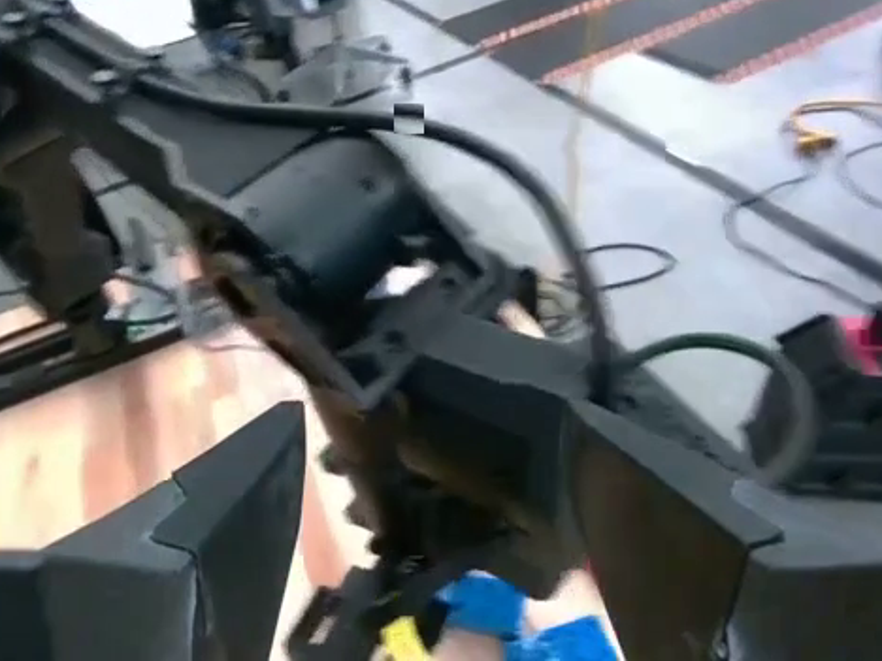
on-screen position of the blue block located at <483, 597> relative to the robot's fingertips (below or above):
below
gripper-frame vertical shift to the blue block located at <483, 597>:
down: 252 mm
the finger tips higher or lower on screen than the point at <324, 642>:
higher
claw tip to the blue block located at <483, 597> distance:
336 mm
